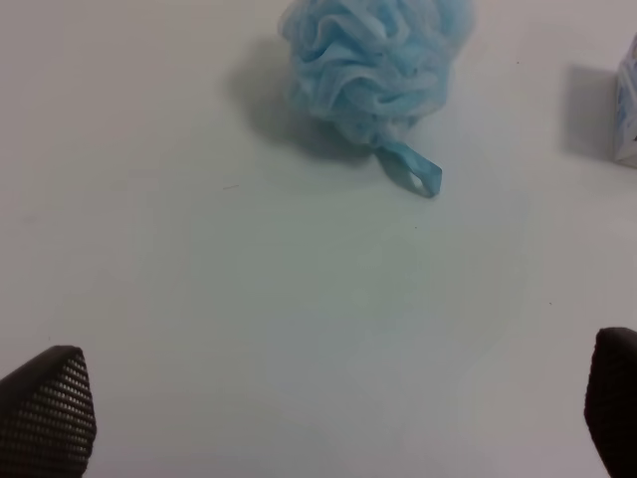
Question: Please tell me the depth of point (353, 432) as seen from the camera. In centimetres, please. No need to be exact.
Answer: 36 centimetres

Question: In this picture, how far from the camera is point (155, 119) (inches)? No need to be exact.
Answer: 19 inches

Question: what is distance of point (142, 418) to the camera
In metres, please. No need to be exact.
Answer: 0.36 metres

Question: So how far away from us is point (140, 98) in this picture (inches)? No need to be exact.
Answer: 20 inches

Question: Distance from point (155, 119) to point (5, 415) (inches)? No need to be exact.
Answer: 17 inches

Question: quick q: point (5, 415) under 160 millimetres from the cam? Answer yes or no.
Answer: Yes

